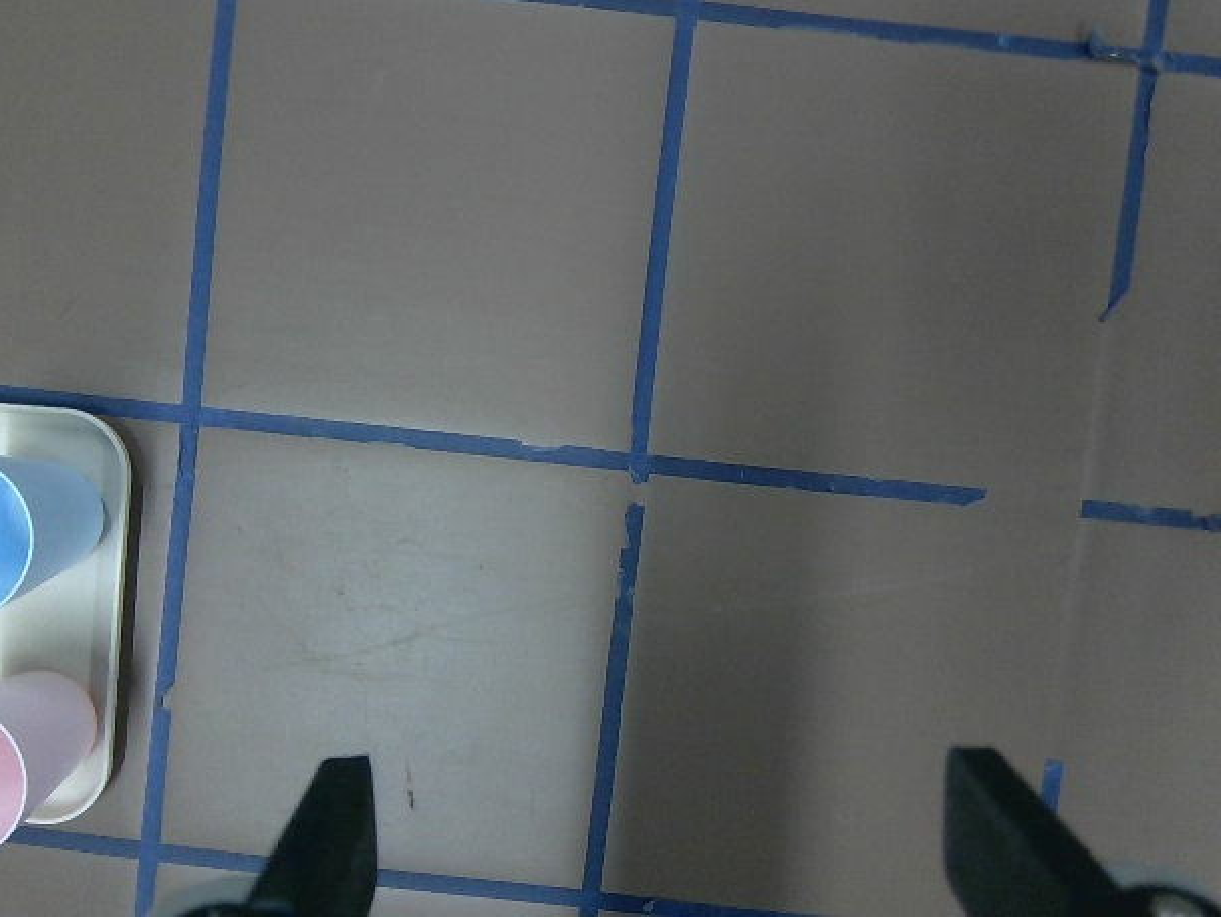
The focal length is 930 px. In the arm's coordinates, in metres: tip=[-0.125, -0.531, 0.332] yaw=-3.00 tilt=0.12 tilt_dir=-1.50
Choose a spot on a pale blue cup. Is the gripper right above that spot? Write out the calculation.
Pale blue cup: pixel (9, 555)
Spot straight below the gripper: (606, 547)
Error right in the picture ≈ -0.309 m
Error up in the picture ≈ 0.005 m
Picture right, in the arm's axes = (cos(yaw), sin(yaw)) = (cos(-3.00), sin(-3.00)) = (-0.990, -0.141)
Picture up, in the arm's axes = (-sin(yaw), cos(yaw)) = (0.141, -0.990)
Move = error right * picture right + error up * picture up = -0.309 * (-0.990, -0.141) + 0.005 * (0.141, -0.990) = (0.307, 0.039) m
Target = tip + move = (-0.125, -0.531) + (0.307, 0.039) = (0.182, -0.492) m
Length of the move = sqrt(0.307^2 + 0.039^2) = 0.309 m
Lined up (within 0.02 m)? 0.309 >= 0.02, so no
